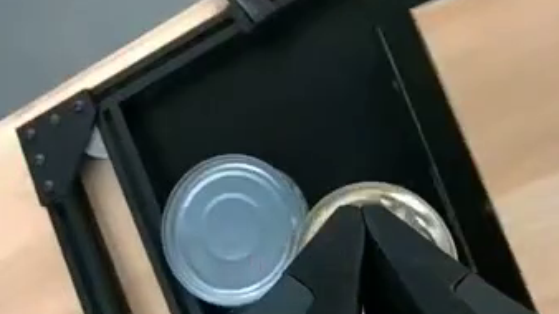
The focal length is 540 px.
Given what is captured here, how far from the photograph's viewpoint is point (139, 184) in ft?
1.16

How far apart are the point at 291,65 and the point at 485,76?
0.13 meters

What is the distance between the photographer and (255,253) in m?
0.30

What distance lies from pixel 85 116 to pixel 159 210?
0.08 m

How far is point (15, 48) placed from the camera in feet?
4.94

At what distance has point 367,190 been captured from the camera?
0.28m

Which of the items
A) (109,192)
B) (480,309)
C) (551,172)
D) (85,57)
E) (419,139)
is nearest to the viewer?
(480,309)

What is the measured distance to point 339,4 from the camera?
343mm

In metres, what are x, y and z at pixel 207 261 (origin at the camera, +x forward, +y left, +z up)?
(0.311, 0.040, -0.060)

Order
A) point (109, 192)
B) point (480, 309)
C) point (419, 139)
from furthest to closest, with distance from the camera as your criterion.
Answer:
point (109, 192), point (419, 139), point (480, 309)

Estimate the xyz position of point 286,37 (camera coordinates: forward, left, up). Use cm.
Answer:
(34.9, -0.5, 7.9)

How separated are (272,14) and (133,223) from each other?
0.16 m

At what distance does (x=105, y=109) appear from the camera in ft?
1.20

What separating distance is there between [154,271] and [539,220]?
0.22m

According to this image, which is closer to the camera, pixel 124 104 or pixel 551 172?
pixel 551 172

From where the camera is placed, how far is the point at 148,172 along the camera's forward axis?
0.36 m

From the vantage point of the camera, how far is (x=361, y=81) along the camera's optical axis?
13.13 inches

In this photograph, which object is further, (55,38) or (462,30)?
(55,38)

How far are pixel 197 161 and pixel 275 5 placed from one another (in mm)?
112

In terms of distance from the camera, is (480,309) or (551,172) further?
(551,172)

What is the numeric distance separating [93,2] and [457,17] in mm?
1353

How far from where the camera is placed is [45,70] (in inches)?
57.83

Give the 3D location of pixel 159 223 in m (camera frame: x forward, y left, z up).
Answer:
(0.343, 0.074, -0.042)
